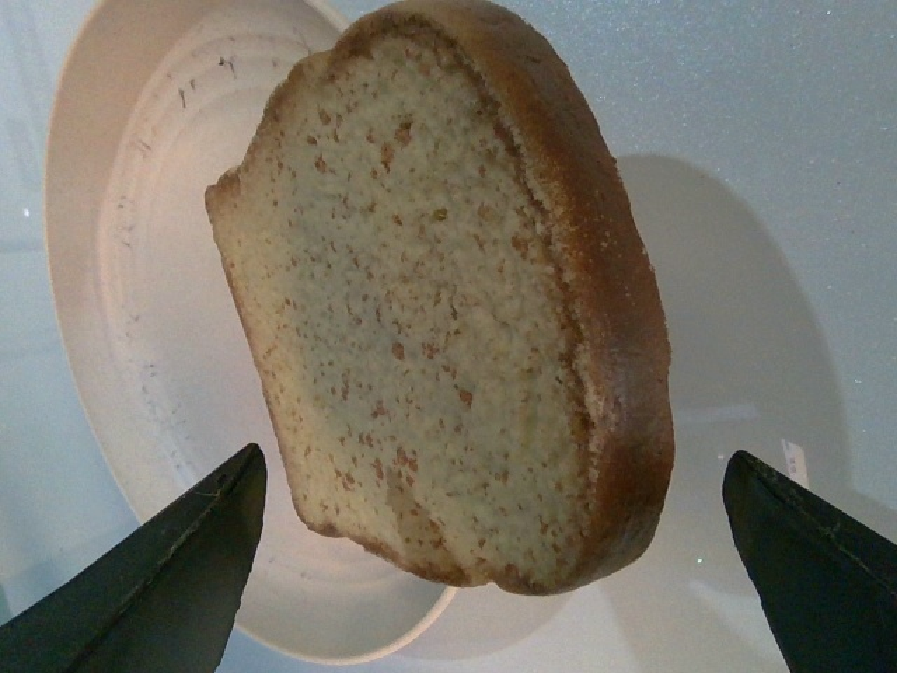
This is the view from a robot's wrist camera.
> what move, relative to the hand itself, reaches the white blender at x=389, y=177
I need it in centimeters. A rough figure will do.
not in this picture
> Locate the bread and estimate the distance from the camera (centimeters).
x=450, y=307, 9cm
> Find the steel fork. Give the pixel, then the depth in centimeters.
not in frame
